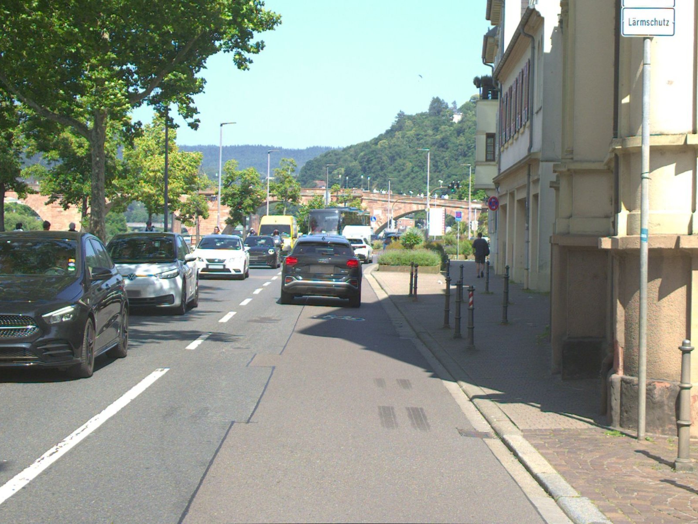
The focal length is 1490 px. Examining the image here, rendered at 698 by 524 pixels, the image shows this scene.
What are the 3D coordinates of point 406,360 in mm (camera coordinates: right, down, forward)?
(748, 1276, 19516)

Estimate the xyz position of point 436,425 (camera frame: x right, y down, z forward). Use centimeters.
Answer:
(77, 142, 1304)

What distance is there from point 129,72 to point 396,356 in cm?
2536

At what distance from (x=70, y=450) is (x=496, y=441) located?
11.8 ft

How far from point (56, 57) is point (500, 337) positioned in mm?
16731

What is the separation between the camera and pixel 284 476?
32.3 feet

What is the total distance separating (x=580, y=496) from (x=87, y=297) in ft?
25.6

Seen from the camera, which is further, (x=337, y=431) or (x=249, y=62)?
(x=249, y=62)

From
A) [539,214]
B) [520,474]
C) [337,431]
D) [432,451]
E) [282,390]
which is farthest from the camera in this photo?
[539,214]

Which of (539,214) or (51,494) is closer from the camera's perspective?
(51,494)

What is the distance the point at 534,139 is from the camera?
4930 centimetres

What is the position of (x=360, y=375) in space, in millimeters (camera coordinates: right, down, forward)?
(126, 1283, 17087)

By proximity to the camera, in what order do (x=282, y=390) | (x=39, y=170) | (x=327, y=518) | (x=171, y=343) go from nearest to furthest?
(x=327, y=518) < (x=282, y=390) < (x=171, y=343) < (x=39, y=170)

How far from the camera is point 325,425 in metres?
12.5

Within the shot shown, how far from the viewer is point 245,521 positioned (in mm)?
8147

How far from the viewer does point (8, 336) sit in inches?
596

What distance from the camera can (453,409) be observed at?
562 inches

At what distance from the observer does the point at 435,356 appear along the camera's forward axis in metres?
20.5

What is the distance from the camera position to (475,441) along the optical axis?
39.8ft

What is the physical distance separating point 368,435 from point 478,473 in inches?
76.3

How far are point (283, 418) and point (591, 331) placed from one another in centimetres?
468

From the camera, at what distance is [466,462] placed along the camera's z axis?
10.7 meters
